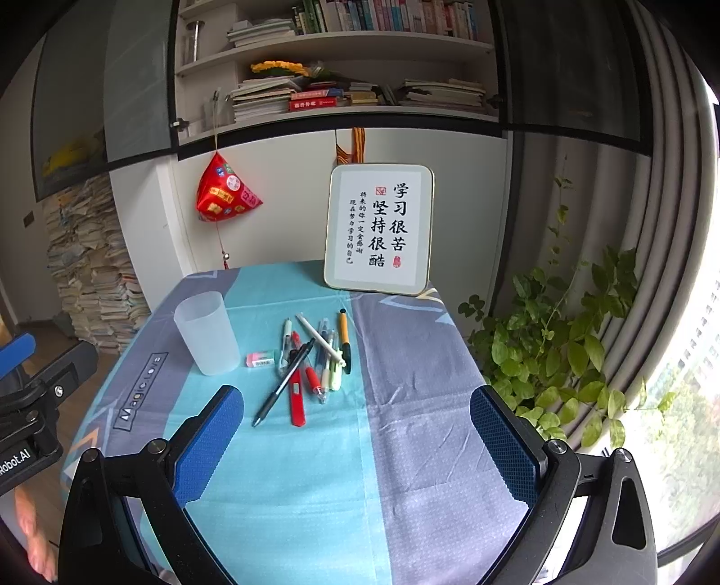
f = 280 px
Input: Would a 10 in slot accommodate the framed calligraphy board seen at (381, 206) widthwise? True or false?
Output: True.
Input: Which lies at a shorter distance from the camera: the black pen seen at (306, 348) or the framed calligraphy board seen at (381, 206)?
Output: Pretty sure it's the black pen.
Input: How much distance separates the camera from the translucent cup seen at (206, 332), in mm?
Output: Approximately 304 mm.
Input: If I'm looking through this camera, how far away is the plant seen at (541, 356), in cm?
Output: I'd say 51.7 cm.
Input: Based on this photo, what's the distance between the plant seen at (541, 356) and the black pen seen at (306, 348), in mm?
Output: Close to 507 mm.
